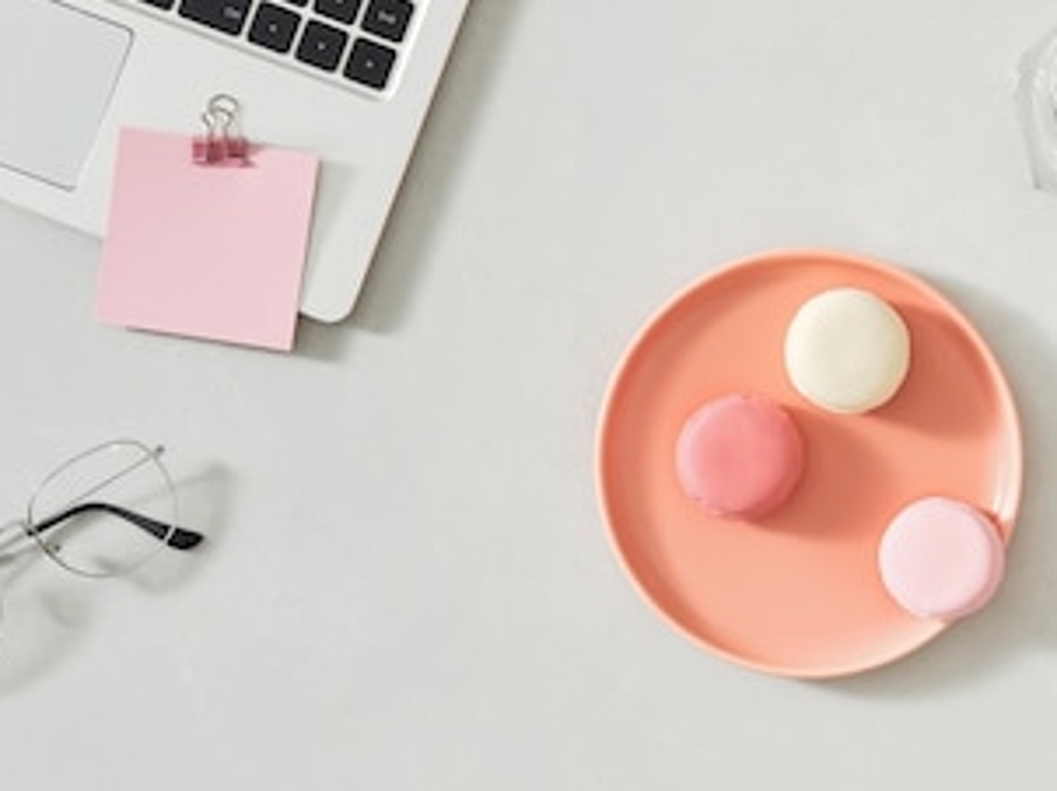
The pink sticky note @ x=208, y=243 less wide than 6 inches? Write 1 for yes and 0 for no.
1
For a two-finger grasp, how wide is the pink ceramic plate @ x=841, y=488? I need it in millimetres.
162 millimetres.
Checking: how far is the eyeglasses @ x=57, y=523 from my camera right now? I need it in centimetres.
121.1 centimetres.
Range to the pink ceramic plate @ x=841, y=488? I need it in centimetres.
120.9 centimetres.
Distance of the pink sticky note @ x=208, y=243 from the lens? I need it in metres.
1.201 metres.
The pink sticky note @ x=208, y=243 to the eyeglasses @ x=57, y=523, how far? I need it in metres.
0.124 metres.
